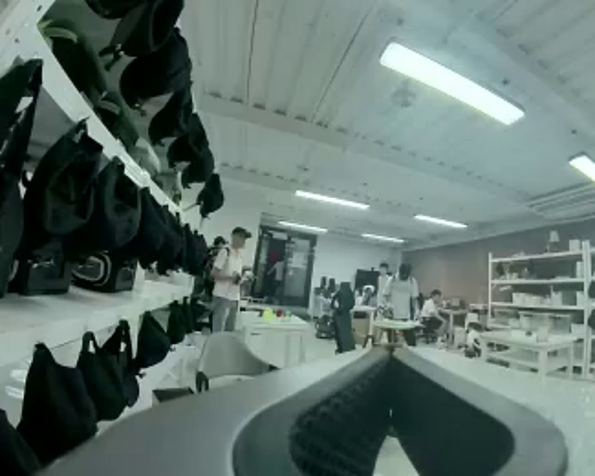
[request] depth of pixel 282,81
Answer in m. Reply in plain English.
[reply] The camera is separated from pixel 282,81 by 2.36m.
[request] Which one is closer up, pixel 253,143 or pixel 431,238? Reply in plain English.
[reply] Between pixel 431,238 and pixel 253,143, the nearer to the camera turns out to be pixel 253,143.
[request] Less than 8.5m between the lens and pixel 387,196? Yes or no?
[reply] Yes
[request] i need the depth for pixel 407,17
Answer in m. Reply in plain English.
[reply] Pixel 407,17 sits 1.36m from the camera.
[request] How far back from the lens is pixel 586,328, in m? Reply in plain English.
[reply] The camera sees pixel 586,328 at a depth of 2.34m.
